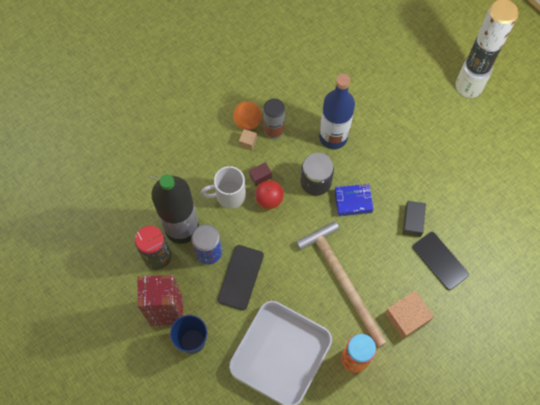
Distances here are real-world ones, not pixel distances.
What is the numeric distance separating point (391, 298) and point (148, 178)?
2.243 ft

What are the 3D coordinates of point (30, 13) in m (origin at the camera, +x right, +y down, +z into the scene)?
(-0.666, -0.527, 2.235)

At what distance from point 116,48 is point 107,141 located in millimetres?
279

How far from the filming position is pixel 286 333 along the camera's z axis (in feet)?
6.292

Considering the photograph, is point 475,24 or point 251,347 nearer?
point 251,347

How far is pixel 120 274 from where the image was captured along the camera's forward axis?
1972mm

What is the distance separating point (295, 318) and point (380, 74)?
708mm

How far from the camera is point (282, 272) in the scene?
1.974m

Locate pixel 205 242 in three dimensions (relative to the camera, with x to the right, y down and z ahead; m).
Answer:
(-0.151, 0.093, 1.873)

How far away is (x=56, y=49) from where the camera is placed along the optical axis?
86.38 inches

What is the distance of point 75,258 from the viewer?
6.517 feet

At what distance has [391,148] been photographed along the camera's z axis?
2090mm

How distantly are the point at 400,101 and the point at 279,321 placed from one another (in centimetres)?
67.6

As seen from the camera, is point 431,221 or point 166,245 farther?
point 431,221

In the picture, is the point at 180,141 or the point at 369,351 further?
the point at 180,141

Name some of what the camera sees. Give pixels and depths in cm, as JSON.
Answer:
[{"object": "jar", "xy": [359, 353], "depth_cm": 175.8}, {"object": "phone", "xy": [440, 261], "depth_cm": 197.5}]

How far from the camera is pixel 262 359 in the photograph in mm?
1896

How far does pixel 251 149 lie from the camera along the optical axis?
6.831 feet
